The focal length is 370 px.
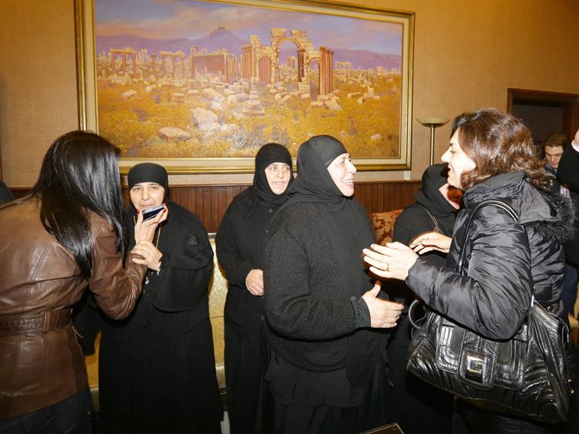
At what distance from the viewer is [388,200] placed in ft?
16.9

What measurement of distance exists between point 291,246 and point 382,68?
434cm

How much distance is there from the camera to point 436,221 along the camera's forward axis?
2.20m

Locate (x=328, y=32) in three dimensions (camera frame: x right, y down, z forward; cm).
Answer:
(49, -234, 473)

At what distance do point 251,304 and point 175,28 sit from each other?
133 inches

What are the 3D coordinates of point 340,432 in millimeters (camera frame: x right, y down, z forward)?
(212, 901, 1562)

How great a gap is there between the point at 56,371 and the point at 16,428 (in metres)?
0.21

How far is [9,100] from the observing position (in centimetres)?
368

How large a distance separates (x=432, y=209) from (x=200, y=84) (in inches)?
123

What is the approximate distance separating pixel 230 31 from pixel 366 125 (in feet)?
6.79

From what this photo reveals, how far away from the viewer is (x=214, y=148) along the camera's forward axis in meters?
4.36

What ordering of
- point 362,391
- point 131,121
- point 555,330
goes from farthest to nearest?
point 131,121 > point 362,391 > point 555,330

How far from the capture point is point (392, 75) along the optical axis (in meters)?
5.08

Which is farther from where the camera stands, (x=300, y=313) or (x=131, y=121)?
(x=131, y=121)

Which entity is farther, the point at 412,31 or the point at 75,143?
the point at 412,31

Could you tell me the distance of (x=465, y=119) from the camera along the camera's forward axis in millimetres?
1399

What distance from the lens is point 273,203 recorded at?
2510 millimetres

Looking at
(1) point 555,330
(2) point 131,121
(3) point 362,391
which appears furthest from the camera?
(2) point 131,121

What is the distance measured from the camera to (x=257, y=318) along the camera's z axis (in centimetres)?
230

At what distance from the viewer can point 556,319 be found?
1173mm

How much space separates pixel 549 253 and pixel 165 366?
1.93 m

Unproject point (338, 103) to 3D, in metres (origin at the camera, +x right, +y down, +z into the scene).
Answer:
(0.64, -1.47, 4.84)
